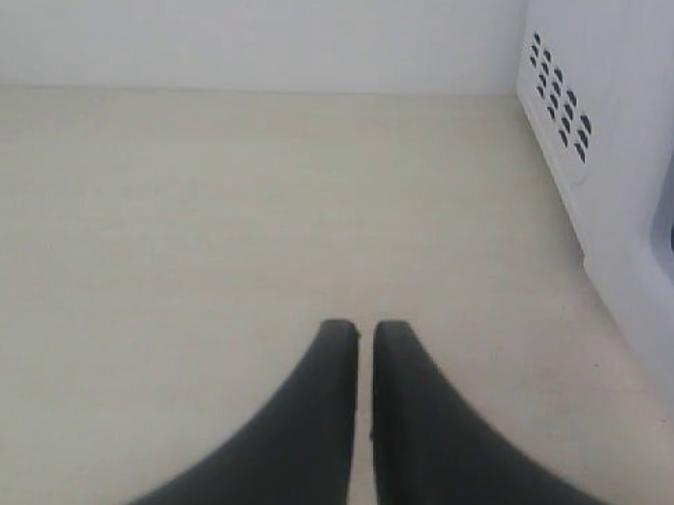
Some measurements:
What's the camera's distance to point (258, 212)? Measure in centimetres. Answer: 47.1 cm.
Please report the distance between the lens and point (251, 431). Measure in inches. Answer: 3.2 in.
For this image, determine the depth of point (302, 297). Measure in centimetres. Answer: 39.9 cm.
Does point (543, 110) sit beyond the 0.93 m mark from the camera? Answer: No.
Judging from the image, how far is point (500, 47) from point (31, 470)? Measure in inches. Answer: 18.4 in.
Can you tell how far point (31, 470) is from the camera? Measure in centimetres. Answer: 31.4 cm.
